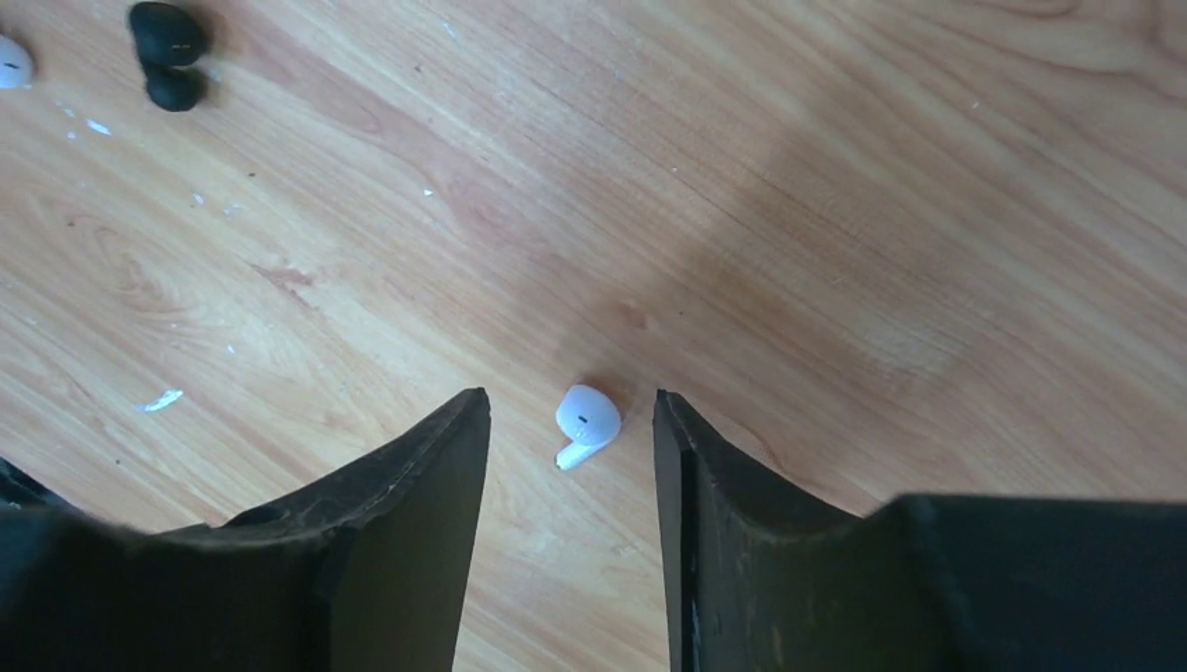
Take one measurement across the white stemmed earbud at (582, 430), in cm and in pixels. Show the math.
Real span ≈ 1.8 cm
Edge pixels: (561, 400), (597, 450)
Span in the image = √((597 − 561)² + (450 − 400)²) = 62 px
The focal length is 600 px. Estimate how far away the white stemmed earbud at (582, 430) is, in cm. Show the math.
Distance = focal length × real span / span in the image = 600 × 1.8 / 62 = 17.4 cm
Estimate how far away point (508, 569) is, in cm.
21.7
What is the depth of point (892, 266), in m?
0.134
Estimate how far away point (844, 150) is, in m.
0.127
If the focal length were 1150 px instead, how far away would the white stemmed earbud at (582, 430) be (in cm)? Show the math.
Distance = focal length × real span / span in the image = 1150 × 1.8 / 62 = 33.4 cm
